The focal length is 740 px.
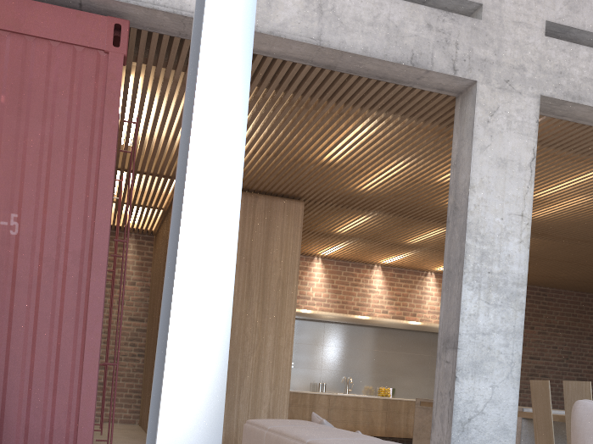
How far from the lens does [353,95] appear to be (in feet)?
20.2

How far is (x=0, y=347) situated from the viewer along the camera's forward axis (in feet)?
14.9

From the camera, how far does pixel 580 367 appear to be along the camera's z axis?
1440 centimetres

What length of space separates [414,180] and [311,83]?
255 centimetres

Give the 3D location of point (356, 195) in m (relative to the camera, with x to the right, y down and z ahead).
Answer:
(0.71, -0.31, 8.99)

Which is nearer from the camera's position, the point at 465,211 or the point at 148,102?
the point at 465,211

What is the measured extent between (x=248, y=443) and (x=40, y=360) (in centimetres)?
174

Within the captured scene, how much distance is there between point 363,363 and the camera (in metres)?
12.8

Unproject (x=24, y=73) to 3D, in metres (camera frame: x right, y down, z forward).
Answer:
(-1.65, -0.88, 4.89)

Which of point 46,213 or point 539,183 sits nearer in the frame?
point 46,213

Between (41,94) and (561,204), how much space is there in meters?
5.90

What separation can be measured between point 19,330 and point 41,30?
1.84 metres

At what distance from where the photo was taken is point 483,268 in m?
5.35

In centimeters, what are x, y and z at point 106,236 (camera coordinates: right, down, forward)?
(-119, 10, 480)

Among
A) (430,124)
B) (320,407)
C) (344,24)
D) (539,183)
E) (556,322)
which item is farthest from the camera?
(556,322)

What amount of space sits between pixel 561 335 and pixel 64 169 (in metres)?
11.9

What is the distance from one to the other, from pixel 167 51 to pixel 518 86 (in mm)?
2607

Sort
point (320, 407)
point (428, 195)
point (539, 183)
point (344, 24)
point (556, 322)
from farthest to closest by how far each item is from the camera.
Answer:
point (556, 322) > point (320, 407) > point (428, 195) > point (539, 183) > point (344, 24)

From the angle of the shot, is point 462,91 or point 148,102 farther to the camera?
point 148,102

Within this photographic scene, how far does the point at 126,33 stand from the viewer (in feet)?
16.7

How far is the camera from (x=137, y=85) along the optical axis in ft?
20.7

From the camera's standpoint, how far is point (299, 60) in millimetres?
5575

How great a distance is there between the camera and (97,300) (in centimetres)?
471
